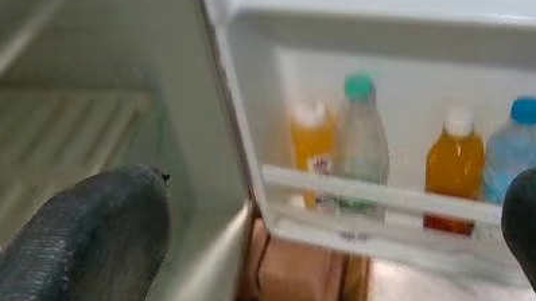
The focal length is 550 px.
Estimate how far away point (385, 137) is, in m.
0.621
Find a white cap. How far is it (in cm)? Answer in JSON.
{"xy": [309, 113], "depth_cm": 60.6}
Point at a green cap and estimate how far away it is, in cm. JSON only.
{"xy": [360, 83], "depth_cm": 56.1}
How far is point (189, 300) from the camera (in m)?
0.679
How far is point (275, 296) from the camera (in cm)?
80.1
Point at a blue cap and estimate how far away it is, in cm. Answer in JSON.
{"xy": [527, 109], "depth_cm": 50.0}
